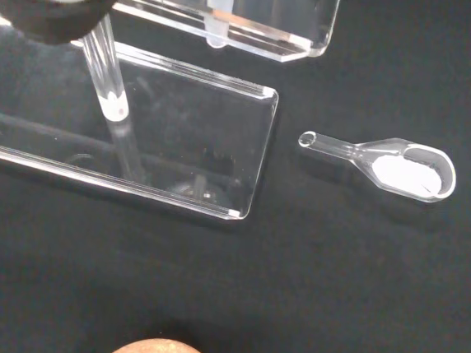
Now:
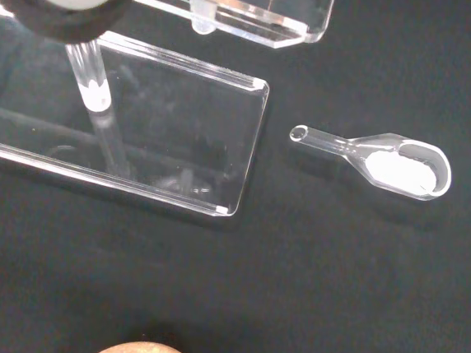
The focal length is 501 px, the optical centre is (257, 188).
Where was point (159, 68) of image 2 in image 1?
[173, 79]
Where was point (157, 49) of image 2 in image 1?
[171, 61]
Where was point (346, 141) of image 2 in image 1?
[353, 146]
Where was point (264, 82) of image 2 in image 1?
[274, 91]
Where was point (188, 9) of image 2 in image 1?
[203, 28]
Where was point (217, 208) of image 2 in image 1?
[230, 212]
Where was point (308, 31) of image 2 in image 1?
[312, 46]
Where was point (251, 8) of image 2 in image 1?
[260, 27]
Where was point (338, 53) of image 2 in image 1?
[344, 62]
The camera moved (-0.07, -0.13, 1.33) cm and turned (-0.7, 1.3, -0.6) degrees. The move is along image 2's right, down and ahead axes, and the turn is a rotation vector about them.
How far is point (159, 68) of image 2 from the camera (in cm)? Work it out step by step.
In image 1: (173, 79)
Lens distortion: small
Corrected for the turn = (173, 79) rotated by (0.7, -1.3, 0.6) degrees = (162, 71)
Parallax in x = 162 - 159 = 3 px, too small to triangulate
Depth by eye: about 32.1 cm
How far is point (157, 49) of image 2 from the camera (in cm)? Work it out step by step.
In image 1: (171, 61)
Lens distortion: small
Corrected for the turn = (171, 61) rotated by (0.7, -1.3, 0.6) degrees = (160, 53)
Parallax in y = 53 - 49 = 4 px, too small to triangulate
Depth by eye: about 32.5 cm
